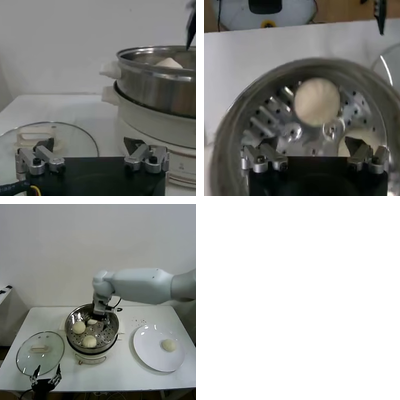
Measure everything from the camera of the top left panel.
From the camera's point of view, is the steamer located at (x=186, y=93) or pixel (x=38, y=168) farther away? the steamer located at (x=186, y=93)
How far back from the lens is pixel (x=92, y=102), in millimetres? about 684 mm
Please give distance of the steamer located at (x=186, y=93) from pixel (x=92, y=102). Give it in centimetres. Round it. about 45 cm
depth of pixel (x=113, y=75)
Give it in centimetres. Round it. about 36 cm
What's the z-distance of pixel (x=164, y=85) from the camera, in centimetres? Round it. about 28 cm
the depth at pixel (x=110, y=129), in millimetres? about 516 mm
